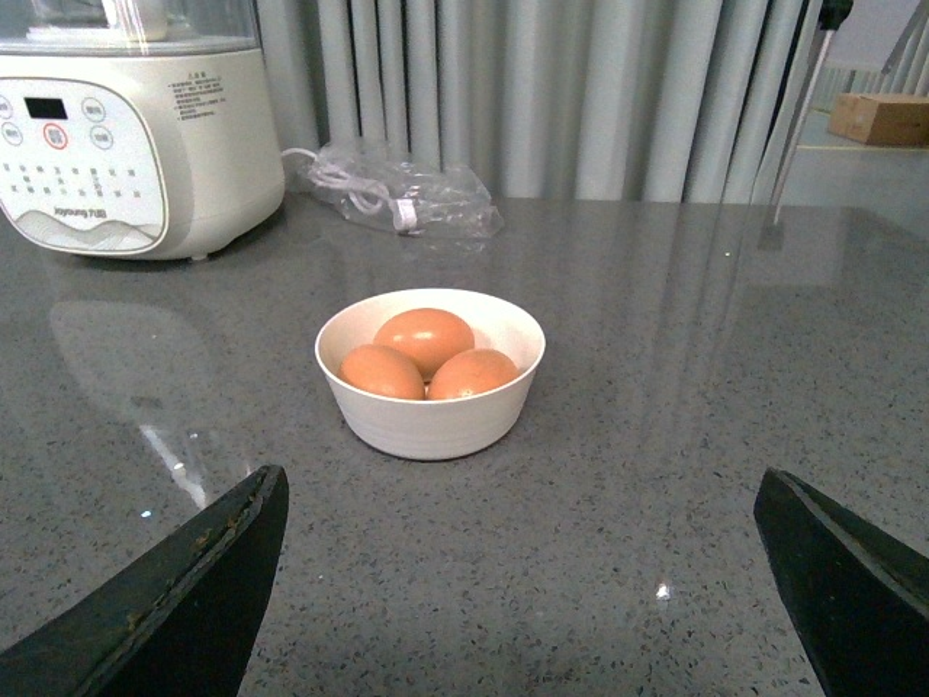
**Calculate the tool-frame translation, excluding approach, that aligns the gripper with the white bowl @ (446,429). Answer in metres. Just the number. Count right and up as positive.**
[-0.017, -0.096]

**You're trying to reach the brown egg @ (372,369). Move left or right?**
left

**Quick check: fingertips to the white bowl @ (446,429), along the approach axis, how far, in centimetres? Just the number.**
14.2

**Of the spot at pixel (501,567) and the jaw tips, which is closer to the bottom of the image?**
the spot at pixel (501,567)

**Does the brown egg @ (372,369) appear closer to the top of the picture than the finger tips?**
yes

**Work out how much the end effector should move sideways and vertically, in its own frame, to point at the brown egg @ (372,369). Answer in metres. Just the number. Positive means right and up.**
[-0.054, -0.079]

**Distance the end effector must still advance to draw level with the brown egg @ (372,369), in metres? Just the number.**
0.168

